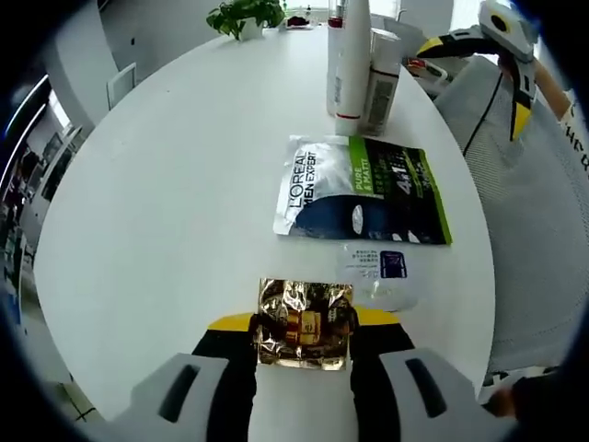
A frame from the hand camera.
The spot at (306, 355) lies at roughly 9.9 centimeters from the camera.
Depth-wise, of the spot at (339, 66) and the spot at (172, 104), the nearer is the spot at (339, 66).
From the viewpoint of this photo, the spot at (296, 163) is 17.9 centimeters away.
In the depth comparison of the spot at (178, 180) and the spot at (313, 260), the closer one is the spot at (313, 260).
